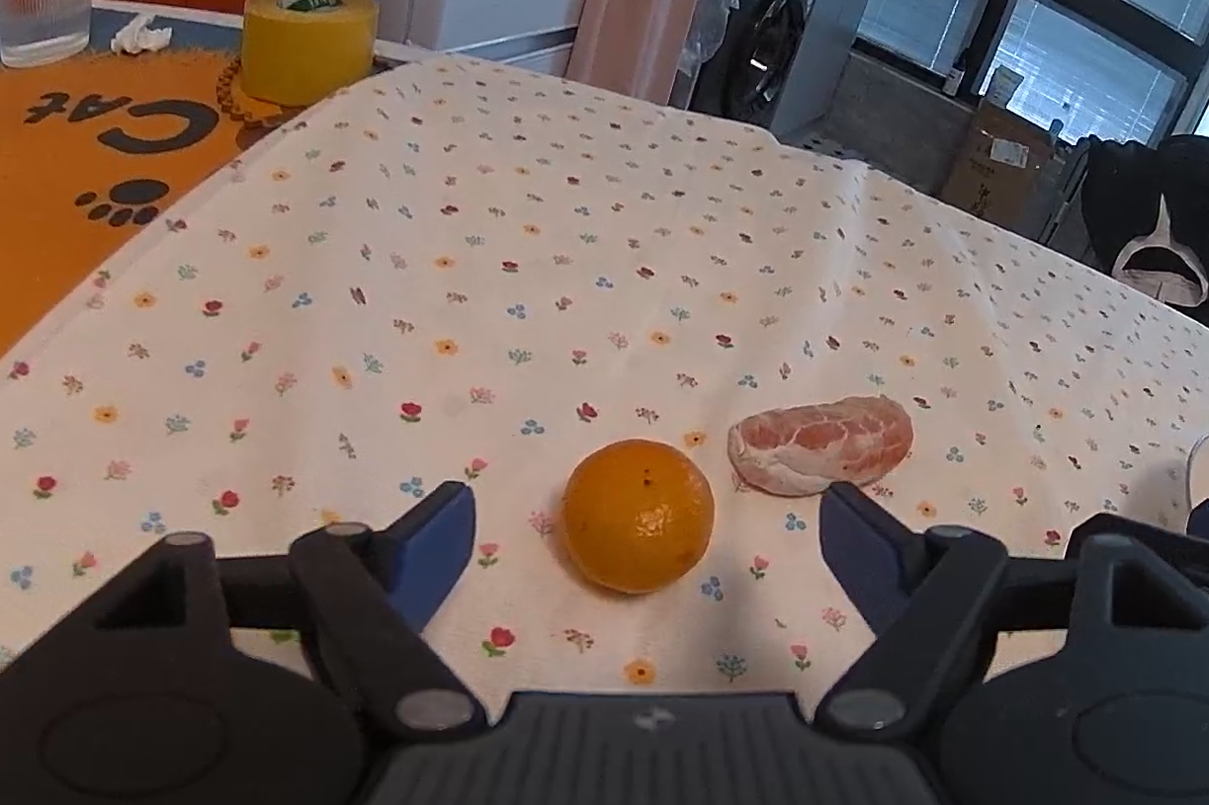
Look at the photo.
[INFO] width of the orange in scene: 0.041 metres.
[INFO] the orange depth value: 0.172 metres.
[INFO] nearer of the cloth and the segment: The segment.
